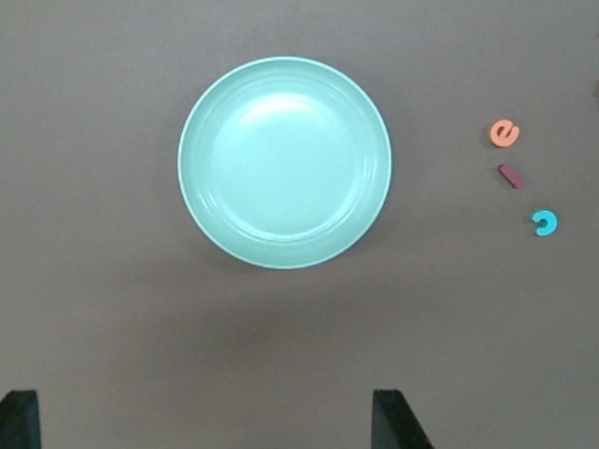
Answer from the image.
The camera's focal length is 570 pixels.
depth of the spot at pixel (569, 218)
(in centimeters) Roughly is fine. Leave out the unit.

57

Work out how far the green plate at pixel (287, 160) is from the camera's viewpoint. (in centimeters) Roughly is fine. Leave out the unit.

54

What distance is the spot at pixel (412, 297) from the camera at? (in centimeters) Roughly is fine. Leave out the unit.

58

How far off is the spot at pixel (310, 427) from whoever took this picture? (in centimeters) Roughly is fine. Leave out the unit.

60

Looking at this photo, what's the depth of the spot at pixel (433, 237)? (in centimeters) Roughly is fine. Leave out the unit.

57

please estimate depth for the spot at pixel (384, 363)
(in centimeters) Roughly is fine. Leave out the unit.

59

